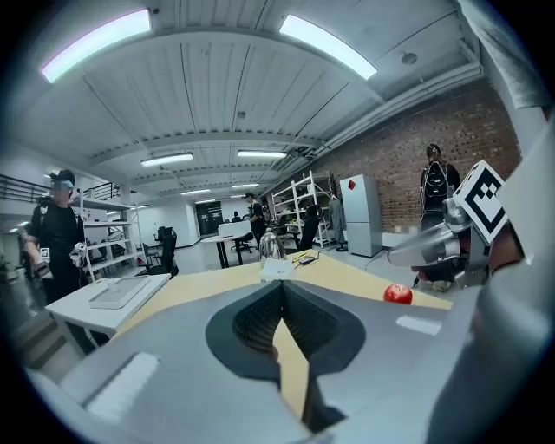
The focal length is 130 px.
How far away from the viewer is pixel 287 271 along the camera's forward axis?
49.3 cm

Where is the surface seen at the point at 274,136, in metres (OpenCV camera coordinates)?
(-0.096, -1.788, 2.593)

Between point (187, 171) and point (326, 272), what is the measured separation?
4.481 meters

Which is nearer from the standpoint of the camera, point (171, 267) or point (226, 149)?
point (171, 267)

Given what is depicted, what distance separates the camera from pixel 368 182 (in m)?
2.008

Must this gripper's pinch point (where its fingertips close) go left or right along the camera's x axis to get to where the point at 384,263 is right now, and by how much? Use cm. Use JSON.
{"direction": "right", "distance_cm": 171.4}

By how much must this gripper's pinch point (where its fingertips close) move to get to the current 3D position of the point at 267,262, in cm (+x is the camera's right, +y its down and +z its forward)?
(-6.0, 14.9, 46.9)

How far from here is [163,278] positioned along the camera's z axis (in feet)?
2.039

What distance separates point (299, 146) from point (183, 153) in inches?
112.38

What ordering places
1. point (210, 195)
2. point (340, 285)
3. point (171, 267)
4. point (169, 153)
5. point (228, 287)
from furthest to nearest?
point (210, 195) → point (169, 153) → point (171, 267) → point (228, 287) → point (340, 285)

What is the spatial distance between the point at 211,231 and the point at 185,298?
182.87 inches

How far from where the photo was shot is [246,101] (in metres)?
1.579

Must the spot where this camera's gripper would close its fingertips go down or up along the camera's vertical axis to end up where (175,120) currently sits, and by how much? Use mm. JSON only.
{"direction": "up", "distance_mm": 1665}

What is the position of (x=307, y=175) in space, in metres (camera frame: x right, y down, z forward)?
(0.926, -1.384, 4.082)

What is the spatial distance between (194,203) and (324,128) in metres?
5.006

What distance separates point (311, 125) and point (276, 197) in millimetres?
3189

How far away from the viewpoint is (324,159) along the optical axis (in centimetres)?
329.9

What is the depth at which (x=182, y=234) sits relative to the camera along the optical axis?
4285 millimetres

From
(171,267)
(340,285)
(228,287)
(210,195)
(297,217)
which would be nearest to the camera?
(340,285)

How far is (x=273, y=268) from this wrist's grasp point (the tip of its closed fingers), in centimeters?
44.6

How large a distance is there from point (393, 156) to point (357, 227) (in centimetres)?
147.4

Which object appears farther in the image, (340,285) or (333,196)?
(333,196)

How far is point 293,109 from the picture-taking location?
6.289ft

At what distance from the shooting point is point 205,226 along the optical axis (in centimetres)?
449.9

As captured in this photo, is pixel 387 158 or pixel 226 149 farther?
pixel 226 149

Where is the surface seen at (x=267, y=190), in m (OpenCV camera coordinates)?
(-0.469, -1.154, 5.328)

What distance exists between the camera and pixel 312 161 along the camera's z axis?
3698 millimetres
